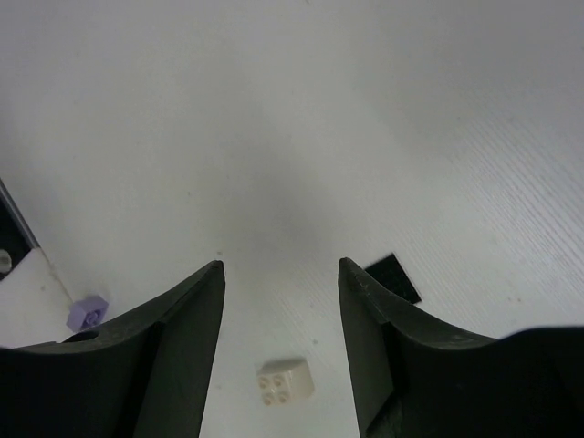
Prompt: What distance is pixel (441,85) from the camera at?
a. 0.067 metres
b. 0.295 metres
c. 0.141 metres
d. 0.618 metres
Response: b

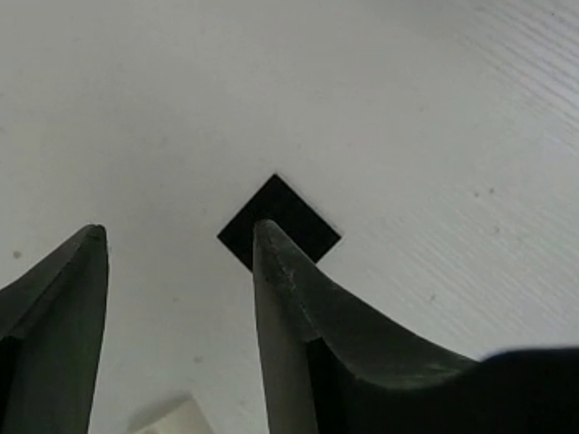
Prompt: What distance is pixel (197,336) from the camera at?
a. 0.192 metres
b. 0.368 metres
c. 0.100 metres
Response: b

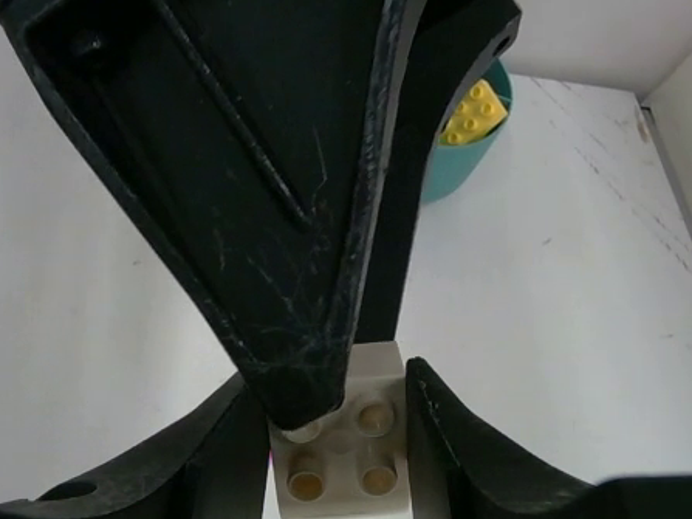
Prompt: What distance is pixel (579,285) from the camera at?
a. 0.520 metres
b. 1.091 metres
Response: a

